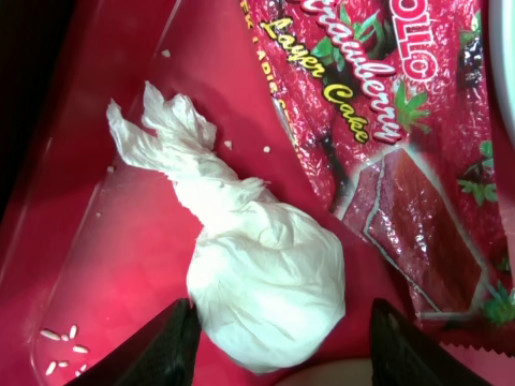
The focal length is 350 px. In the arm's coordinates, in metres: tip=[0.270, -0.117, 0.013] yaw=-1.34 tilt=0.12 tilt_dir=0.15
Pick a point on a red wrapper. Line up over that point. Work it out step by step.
Red wrapper: pixel (372, 62)
Going straight down, the gripper lands at: (280, 317)
Gap right in the picture ≈ 0.022 m
Gap up in the picture ≈ 0.066 m
Picture right, in the arm's axes = (cos(yaw), sin(yaw)) = (cos(-1.34), sin(-1.34)) = (0.229, -0.973)
Picture up, in the arm's axes = (-sin(yaw), cos(yaw)) = (0.973, 0.229)
Move = gap right · picture right + gap up · picture up = 0.022 · (0.229, -0.973) + 0.066 · (0.973, 0.229) = (0.069, -0.006) m
New position = tip + move = (0.270, -0.117) + (0.069, -0.006) = (0.339, -0.123) m
Distance to move = √(0.069² + (-0.006)²) = 0.069 m
Lined up before moving (within 0.02 m)? 0.069 ≥ 0.02, so no
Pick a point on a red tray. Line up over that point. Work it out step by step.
Red tray: pixel (93, 251)
Going straight down, the gripper lands at: (280, 317)
Gap right in the picture ≈ -0.061 m
Gap up in the picture ≈ 0.007 m
Picture right, in the arm's axes = (cos(yaw), sin(yaw)) = (cos(-1.34), sin(-1.34)) = (0.229, -0.973)
Picture up, in the arm's axes = (-sin(yaw), cos(yaw)) = (0.973, 0.229)
Move = gap right · picture right + gap up · picture up = -0.061 · (0.229, -0.973) + 0.007 · (0.973, 0.229) = (-0.007, 0.061) m
New position = tip + move = (0.270, -0.117) + (-0.007, 0.061) = (0.263, -0.056) m
Distance to move = √((-0.007)² + 0.061²) = 0.061 m
Lined up before moving (within 0.02 m)? 0.061 ≥ 0.02, so no
